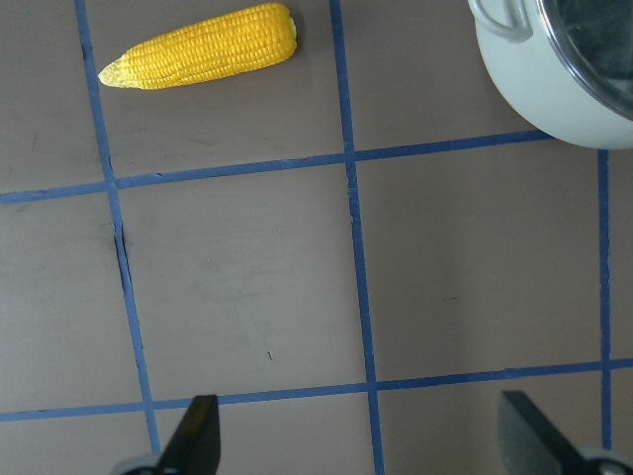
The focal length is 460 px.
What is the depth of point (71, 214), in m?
0.465
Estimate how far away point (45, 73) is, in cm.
44.6
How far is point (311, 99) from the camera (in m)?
0.439
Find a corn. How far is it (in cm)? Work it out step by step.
Location: (203, 50)
Opposite edges: (101, 82), (295, 26)
Size in the image = sqrt((295 - 101)^2 + (82 - 26)^2) = 202 px
Real size ≈ 18.6 cm
Distance = focal length * real size / size in the image = 460 * 18.6 / 202 = 42.4 cm
